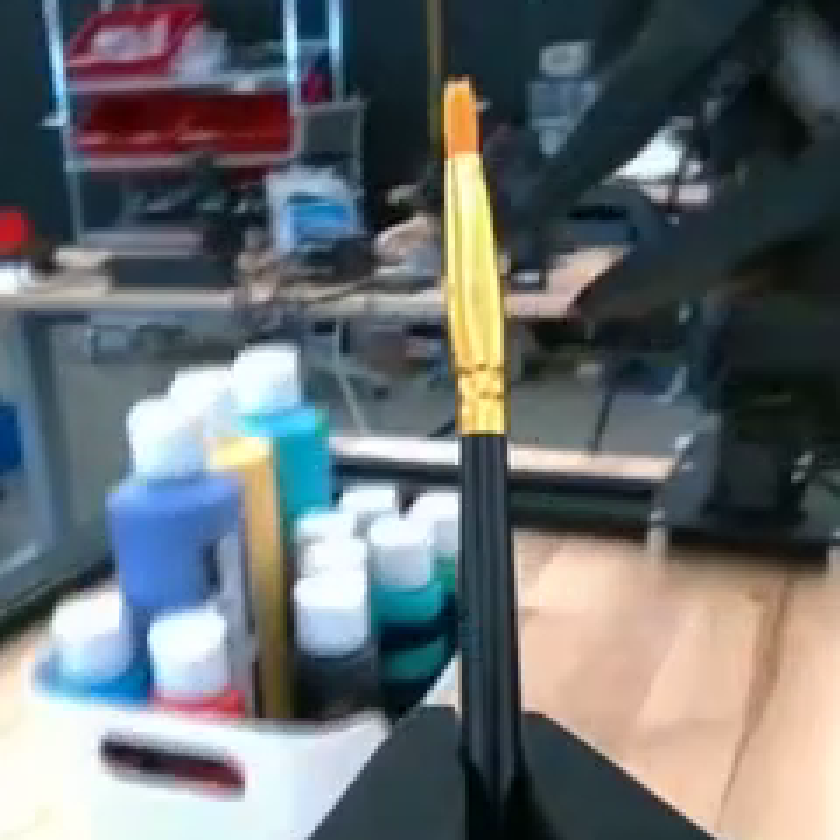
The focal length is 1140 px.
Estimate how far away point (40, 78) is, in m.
4.85
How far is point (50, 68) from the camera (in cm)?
479.6
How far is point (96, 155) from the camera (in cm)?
480.8
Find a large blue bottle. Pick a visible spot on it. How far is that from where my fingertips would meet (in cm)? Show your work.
Where the fingertips would meet: pixel (485, 772), depth ≈ 11.0 cm
Large blue bottle: pixel (281, 418), depth ≈ 49.3 cm
Forward = object depth − fingertip depth = 49.3 − 11.0 = 38.3 cm
Right of the fingertips ≈ -5.3 cm
Down from the fingertips ≈ -8.7 cm
Total distance = √(forward² + right² + down²) = √(38.3² + (-5.3)² + (-8.7)²) = 39.6 cm
